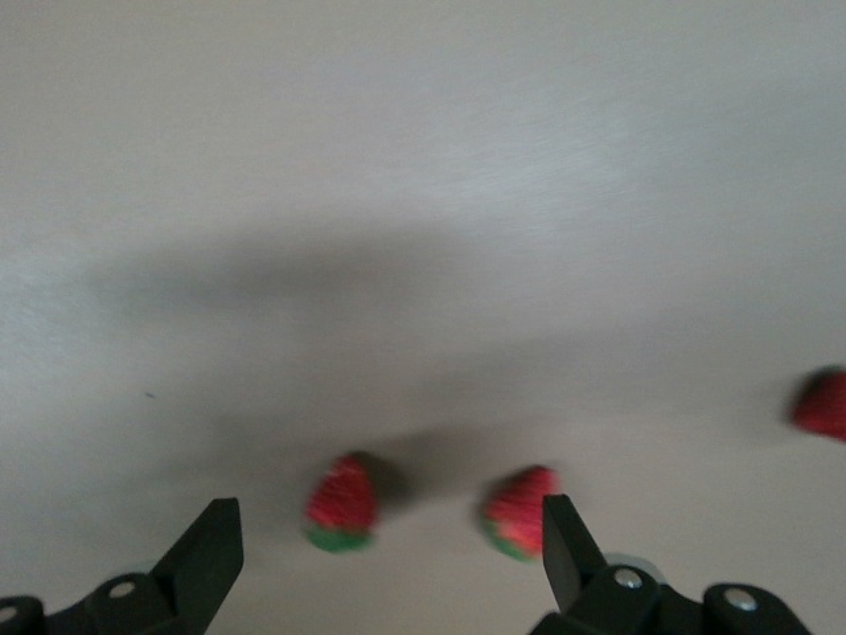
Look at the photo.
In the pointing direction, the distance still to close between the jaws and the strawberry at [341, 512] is 0.044 m.
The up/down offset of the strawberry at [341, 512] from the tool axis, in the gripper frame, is 0.025 m down.
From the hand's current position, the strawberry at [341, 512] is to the left.
